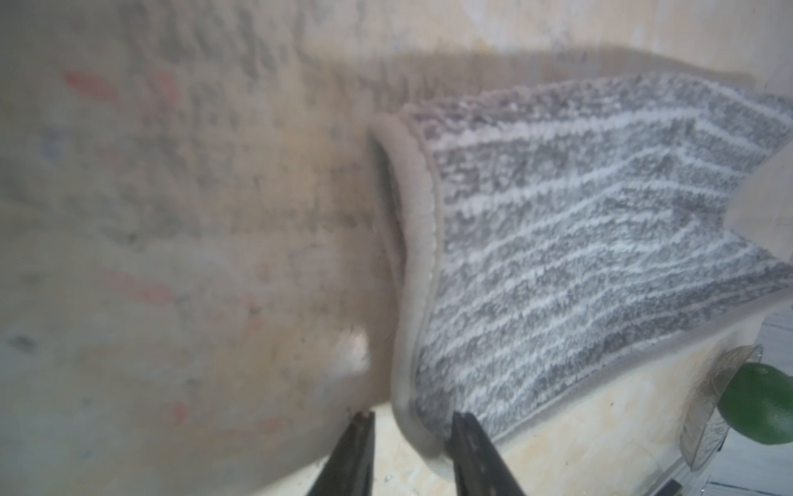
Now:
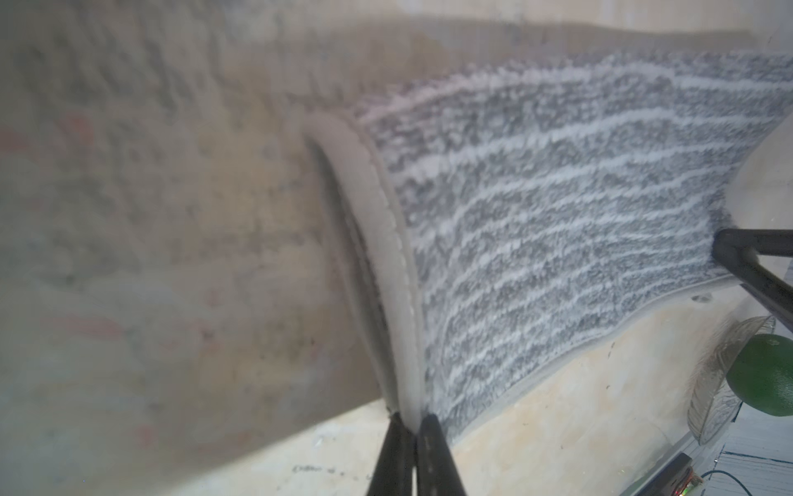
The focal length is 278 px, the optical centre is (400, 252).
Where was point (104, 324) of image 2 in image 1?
[158, 288]
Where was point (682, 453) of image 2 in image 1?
[672, 480]
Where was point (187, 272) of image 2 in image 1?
[245, 243]
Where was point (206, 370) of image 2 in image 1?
[247, 349]
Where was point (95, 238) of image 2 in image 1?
[164, 197]
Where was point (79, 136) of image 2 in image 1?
[166, 93]
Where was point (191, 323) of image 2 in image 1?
[240, 297]
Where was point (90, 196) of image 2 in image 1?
[166, 154]
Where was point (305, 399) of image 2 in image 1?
[336, 390]
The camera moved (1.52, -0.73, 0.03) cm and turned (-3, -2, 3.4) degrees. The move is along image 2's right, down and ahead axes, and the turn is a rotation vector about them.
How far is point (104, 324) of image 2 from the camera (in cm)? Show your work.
Same point in image 1: (158, 288)
Lens distortion: small
With the camera's turn undone = (158, 288) rotated by (3, 2, -3.4) degrees = (178, 286)
Shift in x = 178 - 104 = 74 px
Pixels from centre = 178 - 400 = -222 px
Depth = (focal length * move right - pixels from centre * move ahead) / shift = (278 * 1.52 - (-222) * 0.03) / 74 = (422.56 - (-6.66)) / 74 = 429.22 / 74 = 5.8 cm
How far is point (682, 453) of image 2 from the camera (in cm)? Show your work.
Same point in image 1: (672, 480)
Lens distortion: small, but non-square pixels can throw off triangulation
Depth ~ 34.1 cm
